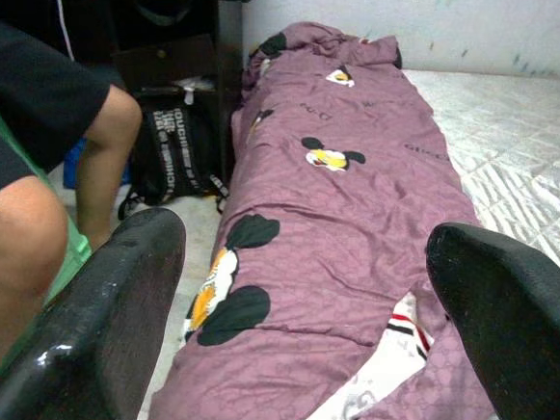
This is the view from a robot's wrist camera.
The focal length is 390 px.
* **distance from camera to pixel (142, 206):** 131.0 cm
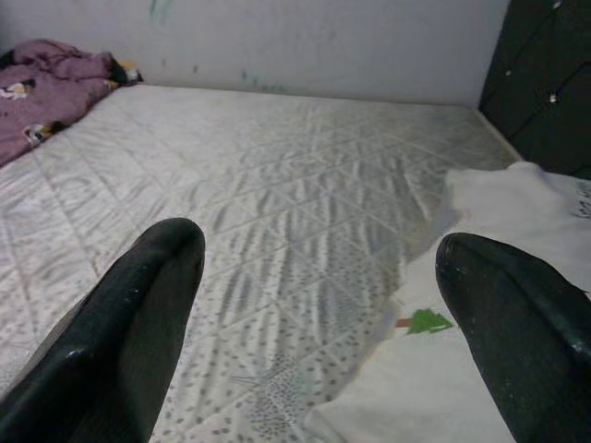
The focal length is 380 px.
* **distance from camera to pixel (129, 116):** 114.2 cm
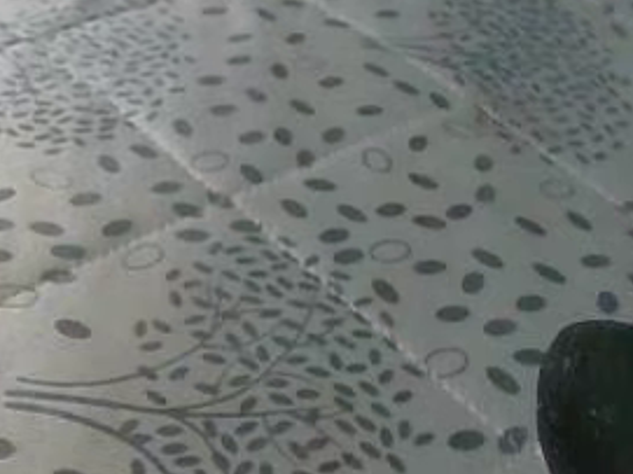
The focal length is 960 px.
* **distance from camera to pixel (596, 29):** 36.3 cm
